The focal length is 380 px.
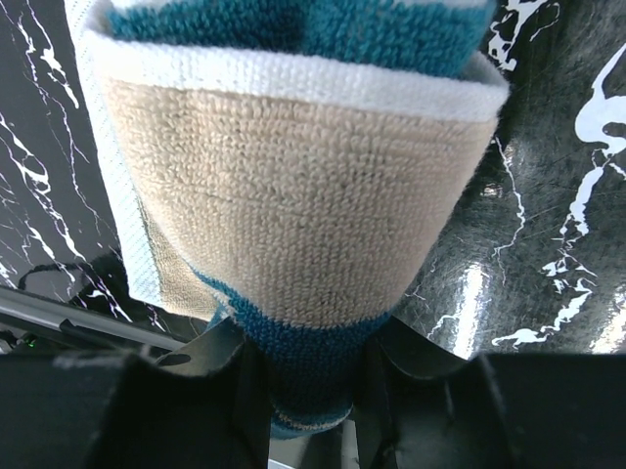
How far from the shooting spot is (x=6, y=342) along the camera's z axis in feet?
1.322

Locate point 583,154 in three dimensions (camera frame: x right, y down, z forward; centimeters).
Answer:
(8.3, -2.6, 11.8)

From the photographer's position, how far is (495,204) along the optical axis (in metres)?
0.138

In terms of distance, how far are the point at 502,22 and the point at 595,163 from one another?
0.053 metres

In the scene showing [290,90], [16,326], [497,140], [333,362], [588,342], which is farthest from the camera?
[16,326]

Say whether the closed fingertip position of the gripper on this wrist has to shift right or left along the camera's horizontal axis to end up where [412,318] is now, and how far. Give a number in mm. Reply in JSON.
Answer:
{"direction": "right", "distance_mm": 49}

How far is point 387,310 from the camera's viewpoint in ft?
0.321

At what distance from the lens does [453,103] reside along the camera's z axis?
0.217ft

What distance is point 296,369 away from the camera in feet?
0.324

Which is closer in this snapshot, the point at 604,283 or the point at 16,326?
the point at 604,283

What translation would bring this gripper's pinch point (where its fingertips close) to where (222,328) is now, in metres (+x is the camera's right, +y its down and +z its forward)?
(-0.022, 0.003, -0.053)

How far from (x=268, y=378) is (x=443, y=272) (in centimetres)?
9.7

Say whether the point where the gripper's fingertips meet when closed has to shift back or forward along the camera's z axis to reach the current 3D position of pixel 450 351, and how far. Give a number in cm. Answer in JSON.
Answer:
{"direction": "forward", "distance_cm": 4.4}

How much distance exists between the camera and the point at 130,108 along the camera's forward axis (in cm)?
7.0

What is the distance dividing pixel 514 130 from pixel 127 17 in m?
0.111

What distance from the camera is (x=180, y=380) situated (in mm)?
42

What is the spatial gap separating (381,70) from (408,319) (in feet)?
0.494

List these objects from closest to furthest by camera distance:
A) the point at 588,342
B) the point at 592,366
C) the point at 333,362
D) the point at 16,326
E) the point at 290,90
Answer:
the point at 592,366 < the point at 290,90 < the point at 333,362 < the point at 588,342 < the point at 16,326

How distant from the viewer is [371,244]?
0.080 meters

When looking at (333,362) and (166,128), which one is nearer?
(166,128)

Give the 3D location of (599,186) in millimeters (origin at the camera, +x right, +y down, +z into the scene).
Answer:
(91, -17, 122)

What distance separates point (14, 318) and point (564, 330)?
47.8cm

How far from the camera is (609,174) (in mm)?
119

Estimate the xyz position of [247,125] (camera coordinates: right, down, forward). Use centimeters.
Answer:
(-1.2, -1.9, 6.6)

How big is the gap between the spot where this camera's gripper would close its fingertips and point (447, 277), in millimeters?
61

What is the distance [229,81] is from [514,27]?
8.8 cm

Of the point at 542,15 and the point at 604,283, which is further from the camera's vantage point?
the point at 604,283
